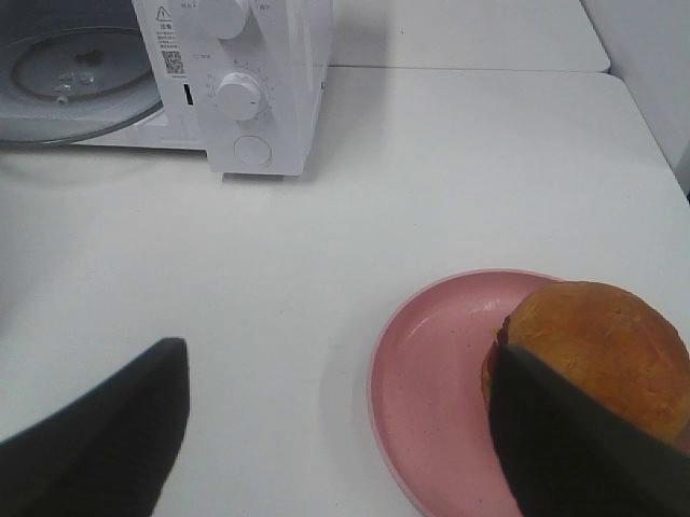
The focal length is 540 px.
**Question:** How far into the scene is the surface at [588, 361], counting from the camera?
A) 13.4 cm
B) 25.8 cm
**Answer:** B

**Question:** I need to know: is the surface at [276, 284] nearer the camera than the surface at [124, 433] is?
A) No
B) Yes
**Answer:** A

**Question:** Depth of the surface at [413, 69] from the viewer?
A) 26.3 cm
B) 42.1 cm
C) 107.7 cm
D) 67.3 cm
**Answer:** D

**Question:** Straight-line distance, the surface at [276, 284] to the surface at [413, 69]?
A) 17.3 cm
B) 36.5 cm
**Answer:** B

